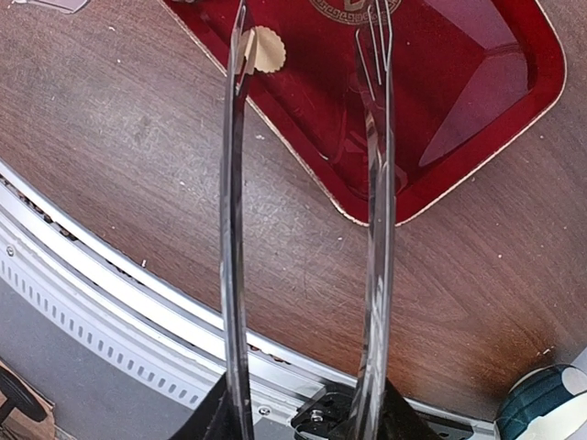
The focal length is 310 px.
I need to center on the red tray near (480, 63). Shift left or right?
right

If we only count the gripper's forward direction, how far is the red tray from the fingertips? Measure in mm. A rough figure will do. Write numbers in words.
one hundred two millimetres

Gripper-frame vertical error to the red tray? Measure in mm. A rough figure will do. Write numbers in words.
one hundred eleven millimetres up

